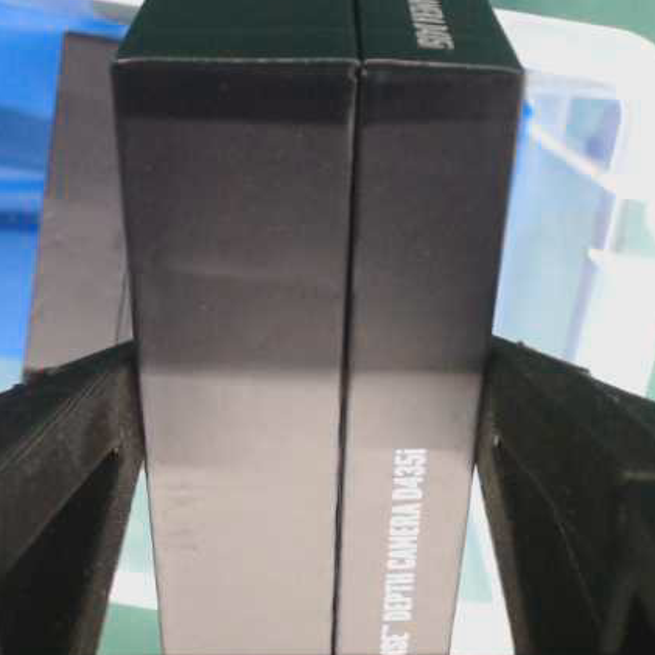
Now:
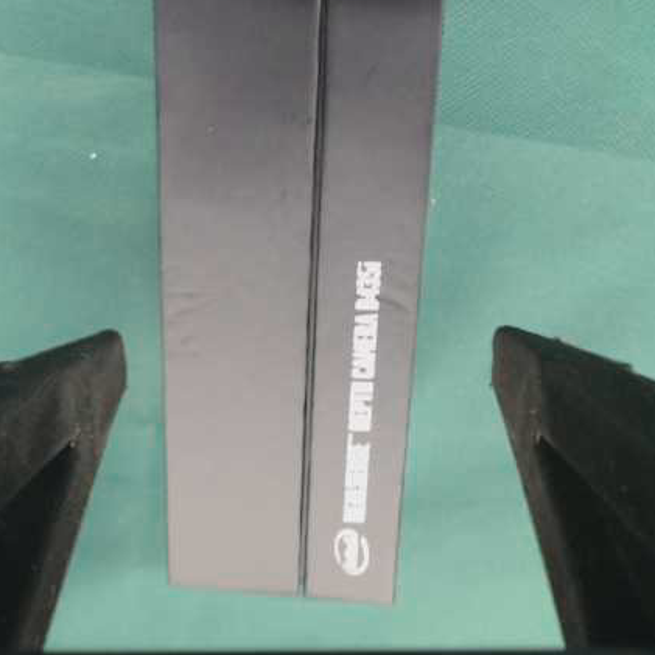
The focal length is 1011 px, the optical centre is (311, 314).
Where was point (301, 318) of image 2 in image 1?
out of view
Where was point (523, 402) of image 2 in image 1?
on the gripper
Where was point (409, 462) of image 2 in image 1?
out of view
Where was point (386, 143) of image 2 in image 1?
out of view
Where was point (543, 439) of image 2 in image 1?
on the gripper
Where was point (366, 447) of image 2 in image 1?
out of view
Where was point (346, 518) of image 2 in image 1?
out of view
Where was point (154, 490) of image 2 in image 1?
out of view
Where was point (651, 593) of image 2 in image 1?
on the gripper
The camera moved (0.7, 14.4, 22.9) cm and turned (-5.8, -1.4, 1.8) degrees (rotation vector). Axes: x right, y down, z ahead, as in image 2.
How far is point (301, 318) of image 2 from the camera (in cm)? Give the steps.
In image 1: out of view, so can't triangulate
Estimated depth: about 20.3 cm
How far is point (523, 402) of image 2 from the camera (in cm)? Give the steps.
In image 1: it moves with the camera, so can't triangulate
Estimated depth: about 15.1 cm
